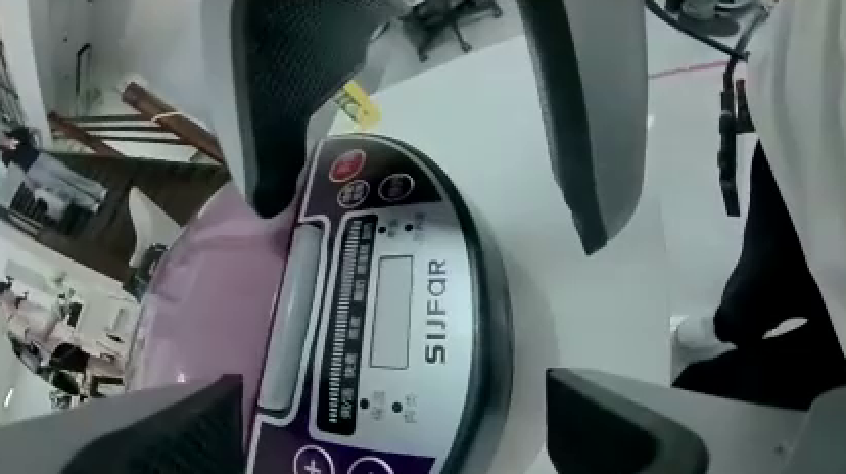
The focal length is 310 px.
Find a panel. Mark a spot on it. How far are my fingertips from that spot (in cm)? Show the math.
Where the fingertips would meet: at (411, 368), depth ≈ 11.0 cm
Panel: at (387, 327), depth ≈ 9.9 cm
Forward = object depth − fingertip depth = 9.9 − 11.0 = -1.1 cm
Right of the fingertips ≈ -0.9 cm
Down from the fingertips ≈ -2.0 cm
Total distance = √(forward² + right² + down²) = √((-1.1)² + (-0.9)² + (-2.0)²) = 2.5 cm
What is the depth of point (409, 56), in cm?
207.8
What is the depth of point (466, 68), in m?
0.498
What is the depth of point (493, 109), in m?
0.416
